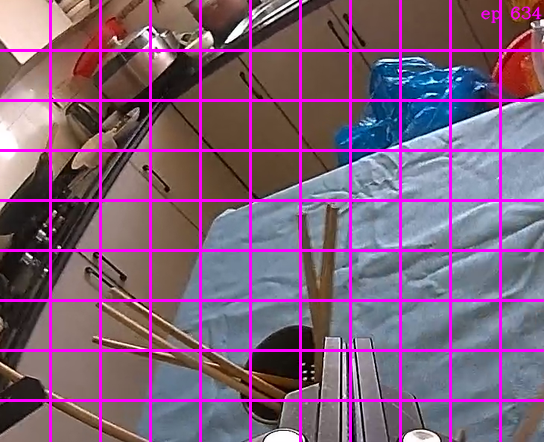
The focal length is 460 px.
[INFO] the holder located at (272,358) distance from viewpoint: 352 mm
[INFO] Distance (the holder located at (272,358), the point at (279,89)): 1354 mm
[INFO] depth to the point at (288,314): 513 mm
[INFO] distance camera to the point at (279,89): 1578 mm
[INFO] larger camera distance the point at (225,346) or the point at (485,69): the point at (485,69)
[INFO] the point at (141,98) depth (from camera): 1685 mm
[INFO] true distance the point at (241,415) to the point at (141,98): 1485 mm
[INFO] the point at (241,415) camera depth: 451 mm
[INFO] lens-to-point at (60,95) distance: 1902 mm
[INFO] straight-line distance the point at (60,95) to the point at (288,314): 1844 mm
